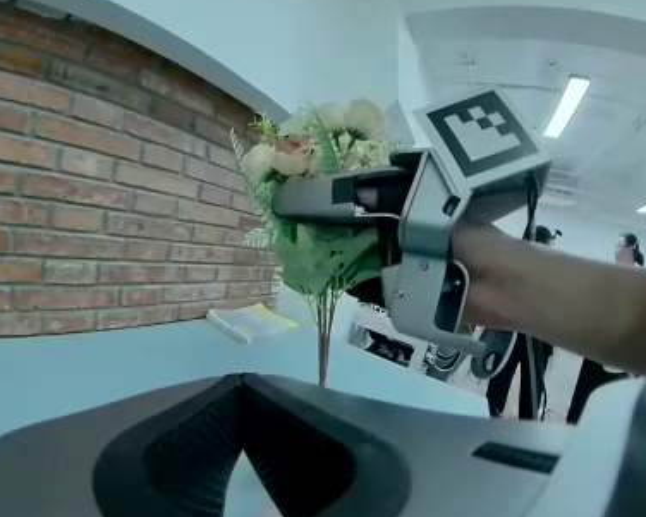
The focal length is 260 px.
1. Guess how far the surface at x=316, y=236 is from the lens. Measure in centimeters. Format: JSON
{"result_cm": 20.7}
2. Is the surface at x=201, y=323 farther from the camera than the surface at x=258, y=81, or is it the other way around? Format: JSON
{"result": "surface at x=201, y=323"}
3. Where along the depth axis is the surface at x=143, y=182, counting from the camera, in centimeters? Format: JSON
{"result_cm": 48.1}
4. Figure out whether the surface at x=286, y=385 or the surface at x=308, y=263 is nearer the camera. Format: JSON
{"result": "surface at x=286, y=385"}
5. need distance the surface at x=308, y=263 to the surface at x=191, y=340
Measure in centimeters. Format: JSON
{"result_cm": 52.6}
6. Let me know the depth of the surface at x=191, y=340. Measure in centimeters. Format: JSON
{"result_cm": 58.0}
